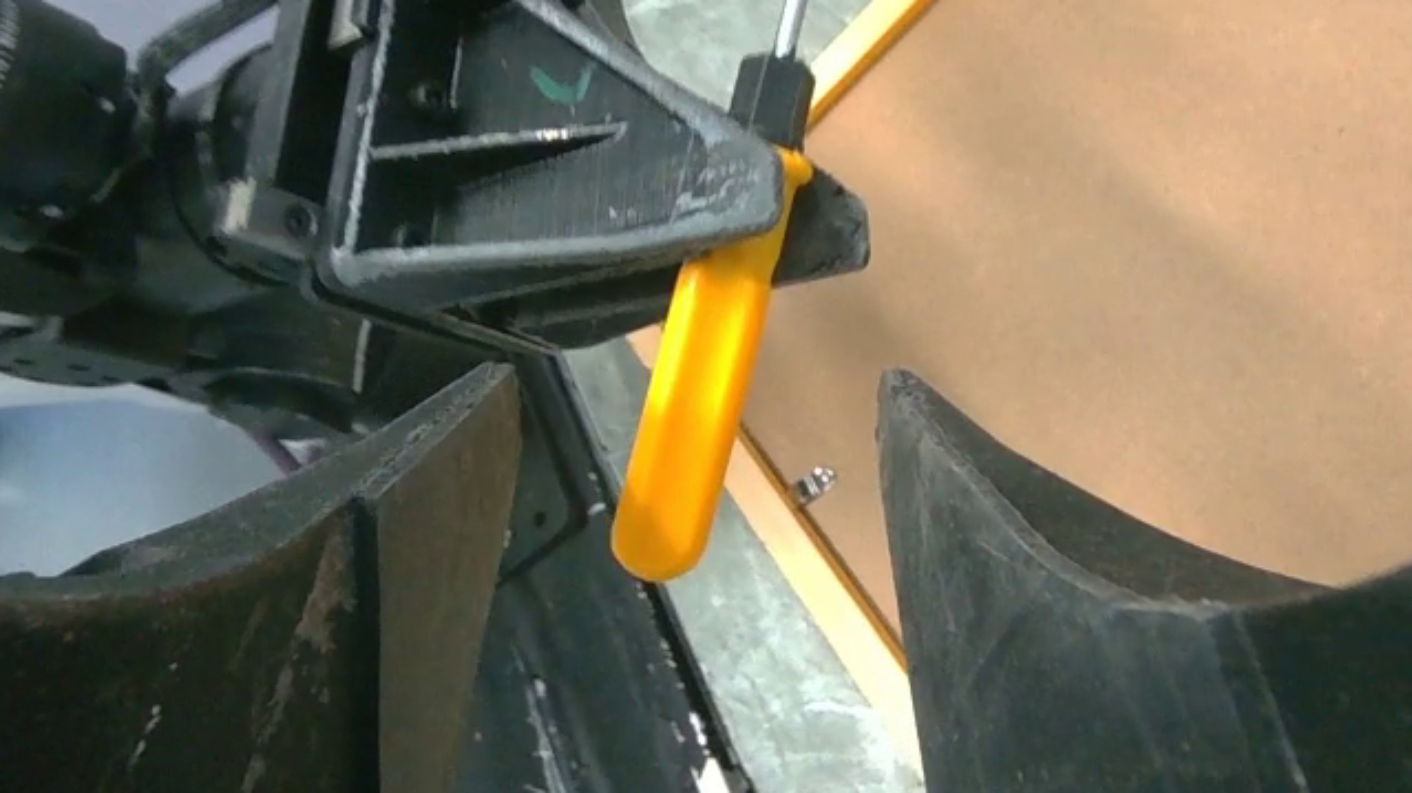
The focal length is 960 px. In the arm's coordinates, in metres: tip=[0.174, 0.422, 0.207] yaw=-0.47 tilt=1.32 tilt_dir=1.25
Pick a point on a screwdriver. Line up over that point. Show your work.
Screwdriver: pixel (697, 385)
Where the gripper would land: (700, 392)
Error right in the picture ~ 0.000 m
Error up in the picture ~ 0.001 m
Picture right, in the arm's axes = (cos(yaw), sin(yaw)) = (cos(-0.47), sin(-0.47)) = (0.892, -0.453)
Picture up, in the arm's axes = (-sin(yaw), cos(yaw)) = (0.453, 0.892)
Move = error right * picture right + error up * picture up = 0.000 * (0.892, -0.453) + 0.001 * (0.453, 0.892) = (0.000, 0.001) m
Target = tip + move = (0.174, 0.422) + (0.000, 0.001) = (0.174, 0.423) m
Distance to move = sqrt(0.000**2 + 0.001**2) = 0.001 m
Lined up to begin with (within 0.02 m)? 0.001 < 0.02, so yes
